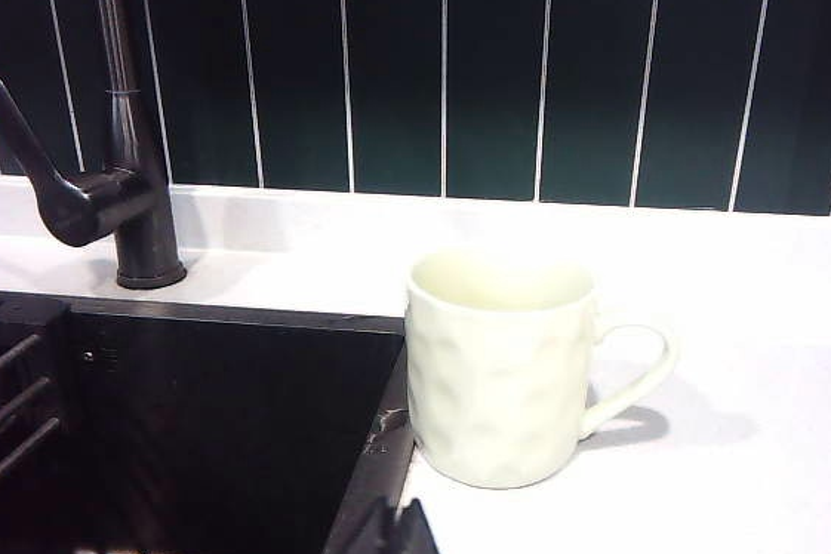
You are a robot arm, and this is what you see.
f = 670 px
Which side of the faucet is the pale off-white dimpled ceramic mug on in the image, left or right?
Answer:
Right
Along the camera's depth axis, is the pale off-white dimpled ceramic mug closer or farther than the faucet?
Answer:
Closer
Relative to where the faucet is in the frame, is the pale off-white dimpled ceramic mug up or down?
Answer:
Down
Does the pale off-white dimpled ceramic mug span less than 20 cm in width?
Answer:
Yes
